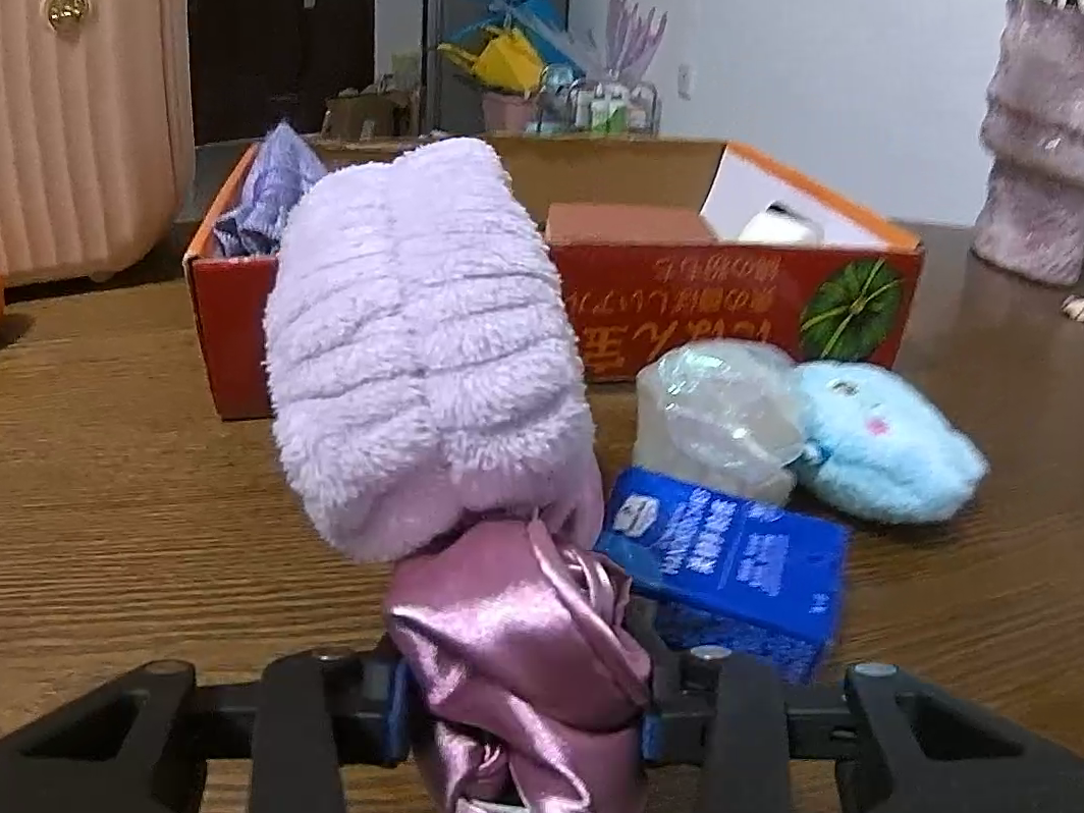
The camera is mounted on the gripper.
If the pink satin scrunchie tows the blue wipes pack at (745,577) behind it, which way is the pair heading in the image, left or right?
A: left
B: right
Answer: A
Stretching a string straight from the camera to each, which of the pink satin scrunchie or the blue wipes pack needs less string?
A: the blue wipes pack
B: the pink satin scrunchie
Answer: B
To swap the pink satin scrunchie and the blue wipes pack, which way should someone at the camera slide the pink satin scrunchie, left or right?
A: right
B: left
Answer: A
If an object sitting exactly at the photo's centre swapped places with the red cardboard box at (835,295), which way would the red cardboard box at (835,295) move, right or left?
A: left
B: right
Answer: A
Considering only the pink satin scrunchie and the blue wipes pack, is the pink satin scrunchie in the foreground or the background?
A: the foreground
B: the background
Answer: A
